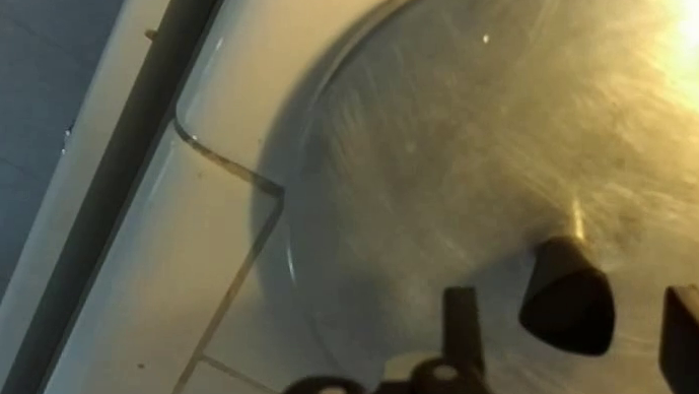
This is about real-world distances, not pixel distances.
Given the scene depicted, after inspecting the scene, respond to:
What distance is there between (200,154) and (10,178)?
1273 mm

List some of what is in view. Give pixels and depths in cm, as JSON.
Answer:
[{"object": "lid", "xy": [599, 127], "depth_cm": 18.0}, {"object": "black knob", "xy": [567, 304], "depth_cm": 16.3}]

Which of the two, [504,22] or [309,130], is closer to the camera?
[504,22]

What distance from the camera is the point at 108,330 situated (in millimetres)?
260

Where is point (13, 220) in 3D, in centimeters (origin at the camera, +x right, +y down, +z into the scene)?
(-59.3, 4.6, 141.5)

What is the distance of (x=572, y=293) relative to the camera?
0.16 metres

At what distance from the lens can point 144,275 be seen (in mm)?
249

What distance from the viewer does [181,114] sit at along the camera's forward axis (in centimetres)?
23.0

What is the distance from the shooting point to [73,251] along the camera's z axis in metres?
0.32

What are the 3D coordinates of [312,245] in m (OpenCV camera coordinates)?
(-0.010, 0.014, 0.215)

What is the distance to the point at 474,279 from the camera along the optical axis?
199 millimetres

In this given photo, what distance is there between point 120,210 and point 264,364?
0.10 metres

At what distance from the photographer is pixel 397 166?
19.6cm

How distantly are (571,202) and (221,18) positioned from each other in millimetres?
110

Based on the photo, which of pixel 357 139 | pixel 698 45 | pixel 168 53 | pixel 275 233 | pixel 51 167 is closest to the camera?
pixel 698 45

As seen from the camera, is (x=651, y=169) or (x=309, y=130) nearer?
(x=651, y=169)

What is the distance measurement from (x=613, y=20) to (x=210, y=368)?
17.1cm

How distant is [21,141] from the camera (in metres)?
1.35
